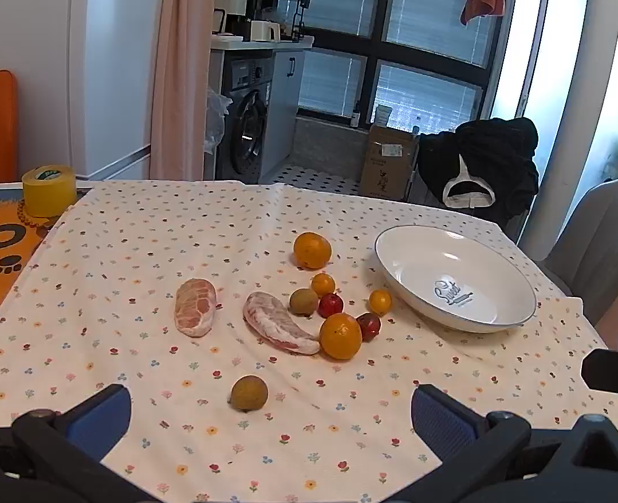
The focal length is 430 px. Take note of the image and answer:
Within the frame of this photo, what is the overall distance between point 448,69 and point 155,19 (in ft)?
7.163

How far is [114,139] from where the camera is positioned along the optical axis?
1092mm

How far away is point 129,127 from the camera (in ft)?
3.767

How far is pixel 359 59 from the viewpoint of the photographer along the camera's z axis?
2802 mm

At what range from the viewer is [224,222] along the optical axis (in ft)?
1.847

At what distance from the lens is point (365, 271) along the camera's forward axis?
1.685 ft

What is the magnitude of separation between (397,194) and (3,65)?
7.643ft

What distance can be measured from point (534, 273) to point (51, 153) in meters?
1.140

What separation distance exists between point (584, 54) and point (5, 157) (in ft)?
5.824

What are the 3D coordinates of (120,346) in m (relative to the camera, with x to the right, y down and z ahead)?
(-0.155, 0.077, 0.323)

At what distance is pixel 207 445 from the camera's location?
0.888 ft

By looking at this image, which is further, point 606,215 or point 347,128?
point 347,128

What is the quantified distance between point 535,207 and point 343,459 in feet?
4.753

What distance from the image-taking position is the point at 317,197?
687 millimetres

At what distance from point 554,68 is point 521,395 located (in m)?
1.731

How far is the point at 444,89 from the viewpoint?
2.759 meters

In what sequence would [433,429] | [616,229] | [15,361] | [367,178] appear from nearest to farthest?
[433,429]
[15,361]
[616,229]
[367,178]

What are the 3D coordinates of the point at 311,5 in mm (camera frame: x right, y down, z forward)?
(54, -1769, 2706)

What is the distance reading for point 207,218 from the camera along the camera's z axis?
1.856ft

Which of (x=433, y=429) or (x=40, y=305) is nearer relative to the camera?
(x=433, y=429)

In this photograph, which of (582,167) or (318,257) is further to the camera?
(582,167)

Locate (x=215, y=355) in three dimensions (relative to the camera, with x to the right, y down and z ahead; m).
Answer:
(-0.080, 0.089, 0.351)

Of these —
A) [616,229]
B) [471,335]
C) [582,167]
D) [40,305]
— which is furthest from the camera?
[582,167]
